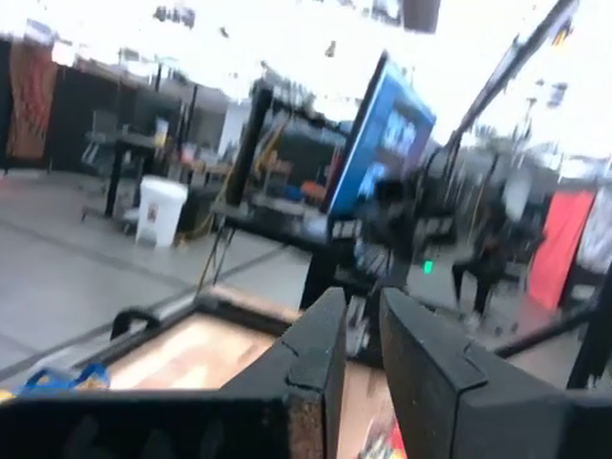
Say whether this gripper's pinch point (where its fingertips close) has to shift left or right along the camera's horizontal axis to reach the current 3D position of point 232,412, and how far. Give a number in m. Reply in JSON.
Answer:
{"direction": "left", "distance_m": 0.022}

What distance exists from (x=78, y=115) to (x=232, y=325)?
556.3cm

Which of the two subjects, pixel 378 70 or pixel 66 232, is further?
pixel 66 232

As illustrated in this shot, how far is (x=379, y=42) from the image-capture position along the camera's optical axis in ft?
14.920

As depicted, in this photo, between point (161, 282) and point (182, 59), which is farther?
point (182, 59)

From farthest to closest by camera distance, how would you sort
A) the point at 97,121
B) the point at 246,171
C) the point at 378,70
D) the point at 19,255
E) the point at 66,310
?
the point at 97,121 > the point at 19,255 > the point at 66,310 > the point at 246,171 > the point at 378,70

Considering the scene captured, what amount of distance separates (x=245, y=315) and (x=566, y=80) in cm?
497.7

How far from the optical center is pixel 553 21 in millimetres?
3472

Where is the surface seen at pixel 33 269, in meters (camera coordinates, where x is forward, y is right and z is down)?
(3.086, -1.983, 0.294)

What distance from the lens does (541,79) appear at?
4482 millimetres

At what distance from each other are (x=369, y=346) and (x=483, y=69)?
14.135ft

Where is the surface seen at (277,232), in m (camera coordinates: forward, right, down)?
(1.262, -0.085, 0.010)

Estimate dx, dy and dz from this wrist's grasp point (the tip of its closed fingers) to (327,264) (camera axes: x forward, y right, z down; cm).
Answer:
(110.7, 4.8, 8.3)

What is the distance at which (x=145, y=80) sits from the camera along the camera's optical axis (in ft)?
17.456

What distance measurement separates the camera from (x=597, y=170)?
14.478ft

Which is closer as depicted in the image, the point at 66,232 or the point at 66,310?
the point at 66,310

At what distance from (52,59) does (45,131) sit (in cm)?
87.3

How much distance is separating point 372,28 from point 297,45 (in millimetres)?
905

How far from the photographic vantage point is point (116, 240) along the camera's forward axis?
13.962 ft

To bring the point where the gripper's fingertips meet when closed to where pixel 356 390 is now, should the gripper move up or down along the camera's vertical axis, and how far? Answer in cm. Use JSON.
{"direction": "down", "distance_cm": 24.2}

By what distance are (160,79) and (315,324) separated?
5.894 m

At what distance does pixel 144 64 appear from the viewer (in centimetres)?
534.8

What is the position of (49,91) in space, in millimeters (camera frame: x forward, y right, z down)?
(5156, -3120, -1683)

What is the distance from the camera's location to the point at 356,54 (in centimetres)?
465.7

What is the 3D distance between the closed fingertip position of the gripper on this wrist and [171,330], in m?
0.695

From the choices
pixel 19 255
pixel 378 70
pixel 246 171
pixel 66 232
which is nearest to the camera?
pixel 378 70

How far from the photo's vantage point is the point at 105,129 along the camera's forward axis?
202.15 inches
